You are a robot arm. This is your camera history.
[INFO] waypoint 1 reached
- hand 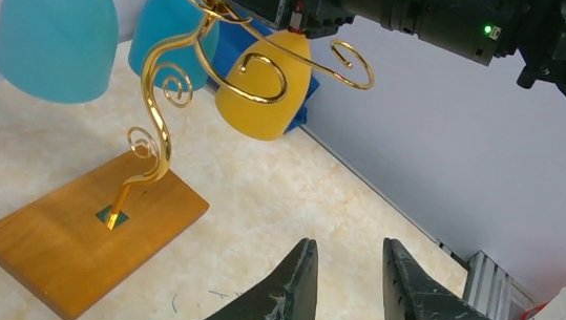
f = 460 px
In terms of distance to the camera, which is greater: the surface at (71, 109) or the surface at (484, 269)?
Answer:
surface at (484, 269)
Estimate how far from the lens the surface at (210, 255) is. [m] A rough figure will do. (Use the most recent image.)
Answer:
0.58
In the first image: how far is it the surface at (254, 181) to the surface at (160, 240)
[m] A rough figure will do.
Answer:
0.19
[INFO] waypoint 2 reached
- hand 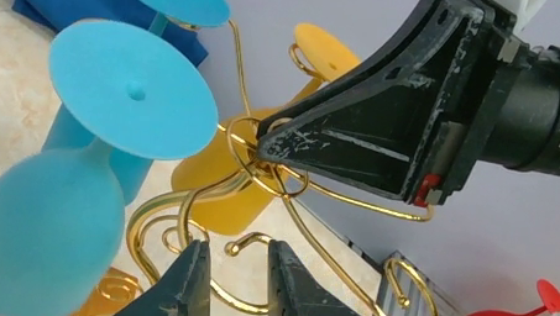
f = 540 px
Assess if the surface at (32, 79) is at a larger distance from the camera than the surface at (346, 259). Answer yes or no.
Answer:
No
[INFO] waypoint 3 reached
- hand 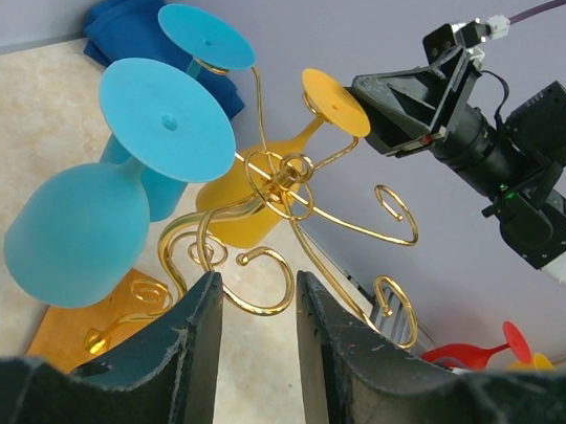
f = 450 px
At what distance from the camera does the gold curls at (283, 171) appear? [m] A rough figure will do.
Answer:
0.29
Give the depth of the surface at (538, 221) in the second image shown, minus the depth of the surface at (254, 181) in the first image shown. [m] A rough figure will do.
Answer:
0.13
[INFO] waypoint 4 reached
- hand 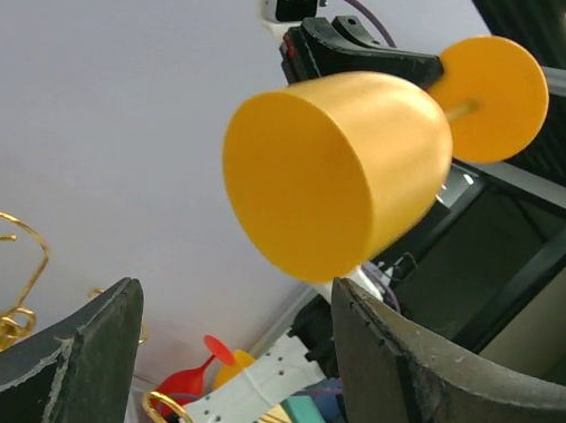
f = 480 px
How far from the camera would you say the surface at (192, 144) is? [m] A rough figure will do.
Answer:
0.79
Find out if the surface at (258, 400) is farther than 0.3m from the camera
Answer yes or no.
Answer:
Yes
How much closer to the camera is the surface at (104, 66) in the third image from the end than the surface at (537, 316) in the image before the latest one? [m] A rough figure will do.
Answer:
0.62
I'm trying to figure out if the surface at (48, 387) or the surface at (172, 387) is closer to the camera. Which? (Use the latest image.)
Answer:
surface at (48, 387)
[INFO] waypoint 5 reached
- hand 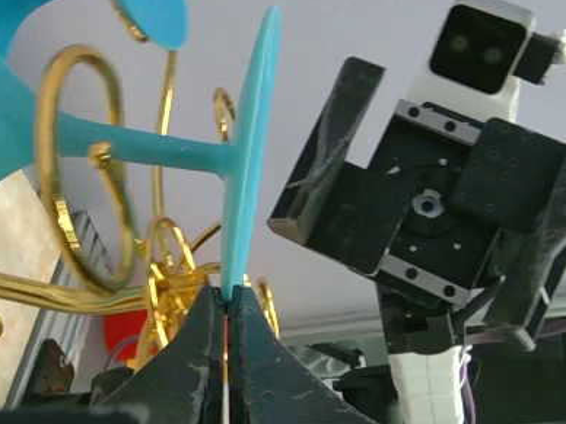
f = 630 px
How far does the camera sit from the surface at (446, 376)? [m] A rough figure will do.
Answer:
0.52
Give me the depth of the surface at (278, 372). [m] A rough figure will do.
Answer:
0.09
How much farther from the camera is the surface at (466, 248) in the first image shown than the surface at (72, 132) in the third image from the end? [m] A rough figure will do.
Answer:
0.26
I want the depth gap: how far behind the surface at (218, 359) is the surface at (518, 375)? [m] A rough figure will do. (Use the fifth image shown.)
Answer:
4.78
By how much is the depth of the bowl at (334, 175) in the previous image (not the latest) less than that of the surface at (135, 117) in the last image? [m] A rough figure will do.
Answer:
0.61
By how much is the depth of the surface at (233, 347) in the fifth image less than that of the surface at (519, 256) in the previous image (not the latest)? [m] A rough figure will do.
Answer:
4.38
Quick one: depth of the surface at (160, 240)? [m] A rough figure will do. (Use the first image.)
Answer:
0.55
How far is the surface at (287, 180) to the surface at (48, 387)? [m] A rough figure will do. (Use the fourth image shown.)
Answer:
0.14
